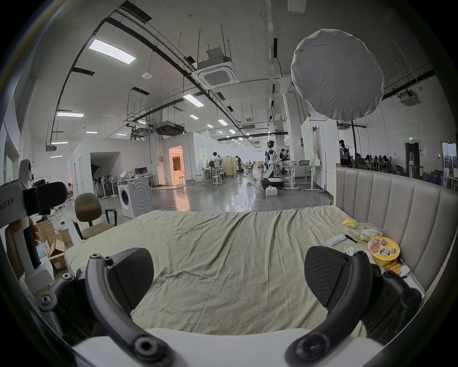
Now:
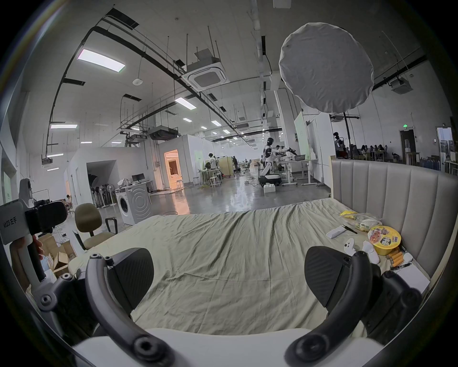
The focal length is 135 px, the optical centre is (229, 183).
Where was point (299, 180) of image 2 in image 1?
[301, 185]
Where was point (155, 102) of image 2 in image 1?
[163, 97]
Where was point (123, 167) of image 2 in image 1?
[127, 160]
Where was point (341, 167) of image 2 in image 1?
[345, 175]
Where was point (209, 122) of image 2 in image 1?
[216, 121]
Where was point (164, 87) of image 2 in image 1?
[173, 82]
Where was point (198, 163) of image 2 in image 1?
[201, 161]
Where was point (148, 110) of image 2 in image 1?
[155, 105]
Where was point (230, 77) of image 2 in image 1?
[240, 77]
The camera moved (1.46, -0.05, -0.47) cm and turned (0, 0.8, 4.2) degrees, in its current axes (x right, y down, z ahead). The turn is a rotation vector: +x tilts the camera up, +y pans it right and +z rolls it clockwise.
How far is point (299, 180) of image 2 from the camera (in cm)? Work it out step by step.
Same point in image 1: (301, 185)
Lens distortion: too large to triangulate
Depth by eye: about 422.5 cm
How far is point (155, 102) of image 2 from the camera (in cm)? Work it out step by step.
Same point in image 1: (163, 97)
Lens distortion: too large to triangulate
Depth by eye: about 572.9 cm
